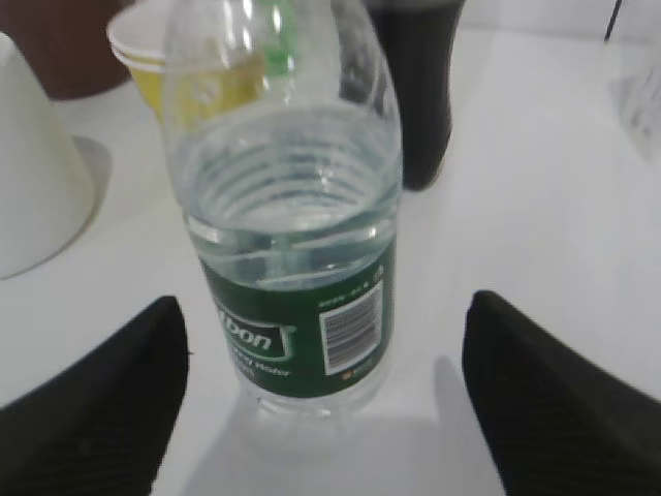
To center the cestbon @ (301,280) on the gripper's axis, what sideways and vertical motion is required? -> Roughly 0.2 in to the left and 0.5 in up.
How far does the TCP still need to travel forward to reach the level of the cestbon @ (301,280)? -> Around 0.2 in forward.
